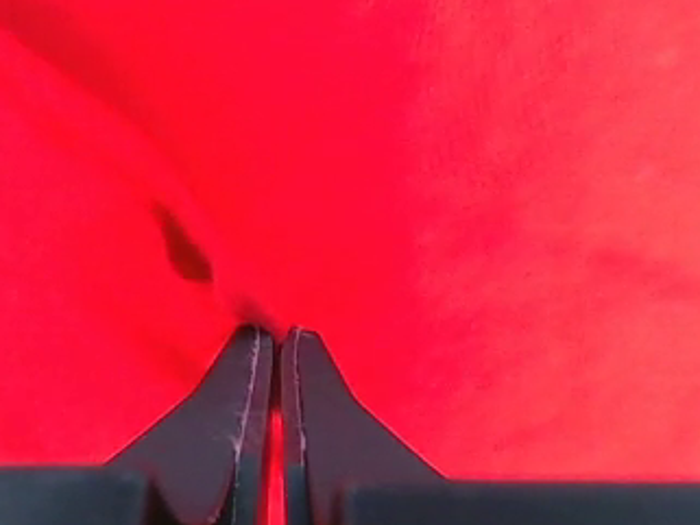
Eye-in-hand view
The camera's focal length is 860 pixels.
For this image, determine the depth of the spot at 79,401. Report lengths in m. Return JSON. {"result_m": 0.158}
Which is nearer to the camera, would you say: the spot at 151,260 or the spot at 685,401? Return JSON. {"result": "spot at 151,260"}
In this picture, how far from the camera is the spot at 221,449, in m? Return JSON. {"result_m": 0.088}
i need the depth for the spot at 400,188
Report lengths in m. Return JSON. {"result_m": 0.164}
